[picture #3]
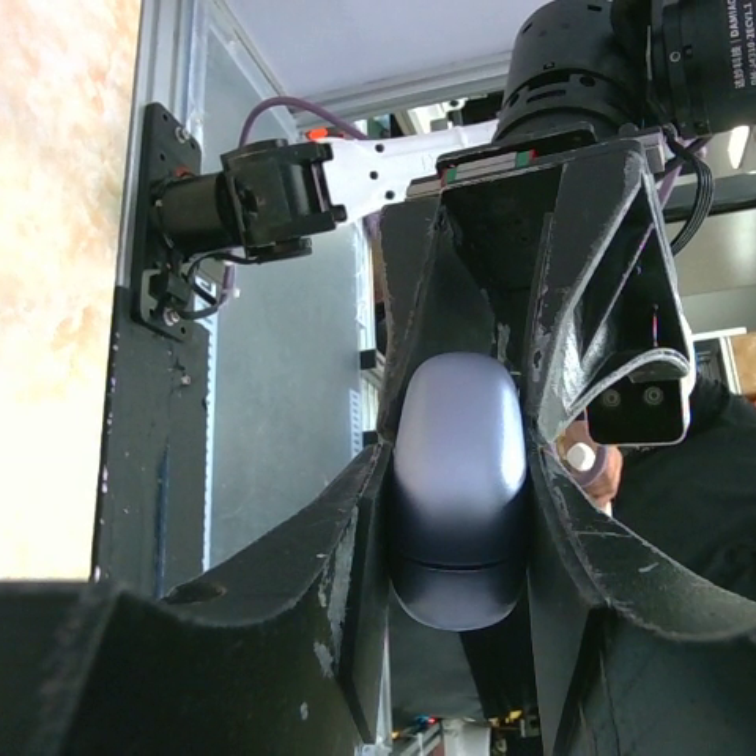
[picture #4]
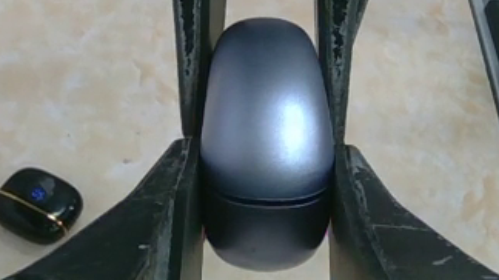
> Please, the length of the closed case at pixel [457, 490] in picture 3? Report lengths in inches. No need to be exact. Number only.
2
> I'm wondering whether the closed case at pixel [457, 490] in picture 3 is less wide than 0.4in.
no
